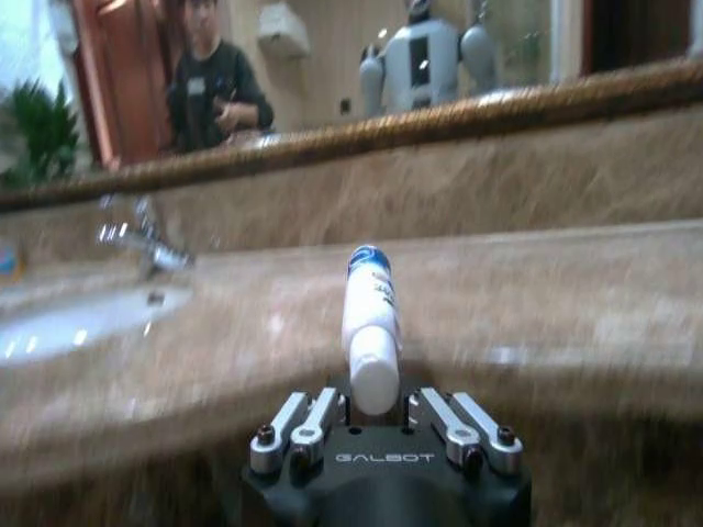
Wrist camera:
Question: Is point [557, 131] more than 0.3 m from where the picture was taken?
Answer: yep

